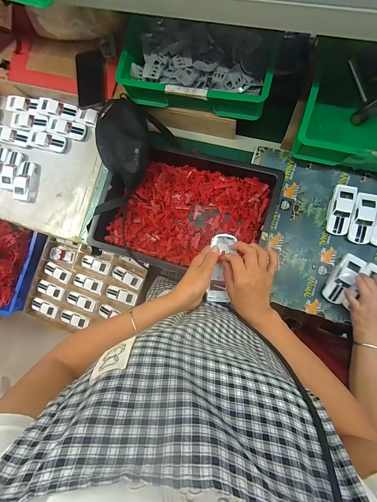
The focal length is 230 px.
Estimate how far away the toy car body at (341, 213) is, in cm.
60.4
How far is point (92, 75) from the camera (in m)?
0.640
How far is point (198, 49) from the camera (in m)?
0.506
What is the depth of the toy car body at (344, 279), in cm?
59.5
